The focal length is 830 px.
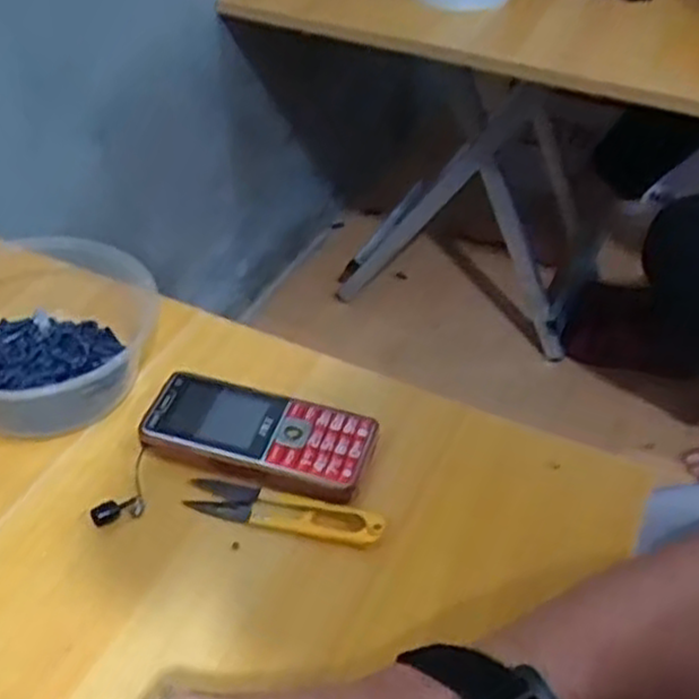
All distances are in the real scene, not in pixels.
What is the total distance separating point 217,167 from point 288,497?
851 millimetres

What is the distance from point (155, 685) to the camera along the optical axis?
35.4 cm

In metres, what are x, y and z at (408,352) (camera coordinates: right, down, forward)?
(0.097, 0.007, 1.432)

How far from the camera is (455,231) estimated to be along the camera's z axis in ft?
4.99

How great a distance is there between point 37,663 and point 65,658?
0.040ft

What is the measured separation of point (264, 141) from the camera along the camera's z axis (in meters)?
1.29

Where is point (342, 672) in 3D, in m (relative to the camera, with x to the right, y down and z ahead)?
(-0.003, 0.151, 0.378)

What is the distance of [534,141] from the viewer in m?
1.39

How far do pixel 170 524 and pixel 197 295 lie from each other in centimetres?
87.4

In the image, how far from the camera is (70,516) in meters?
0.42

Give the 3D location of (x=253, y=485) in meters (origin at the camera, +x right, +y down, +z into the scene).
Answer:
(-0.052, 0.074, 0.446)

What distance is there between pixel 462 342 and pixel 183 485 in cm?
98.4

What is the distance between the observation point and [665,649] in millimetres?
314

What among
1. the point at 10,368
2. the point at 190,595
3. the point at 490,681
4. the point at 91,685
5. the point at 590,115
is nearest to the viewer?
the point at 490,681

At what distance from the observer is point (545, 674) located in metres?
0.30

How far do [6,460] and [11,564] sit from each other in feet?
0.24

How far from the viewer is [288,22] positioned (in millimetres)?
1003

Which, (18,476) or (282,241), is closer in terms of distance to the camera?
(18,476)

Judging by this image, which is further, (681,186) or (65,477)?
(681,186)

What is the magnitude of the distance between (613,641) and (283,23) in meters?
0.87

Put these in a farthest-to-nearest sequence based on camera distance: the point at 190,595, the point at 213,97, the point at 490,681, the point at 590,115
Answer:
the point at 590,115 > the point at 213,97 > the point at 190,595 > the point at 490,681

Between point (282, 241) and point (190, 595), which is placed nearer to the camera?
point (190, 595)

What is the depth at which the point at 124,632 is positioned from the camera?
1.232ft
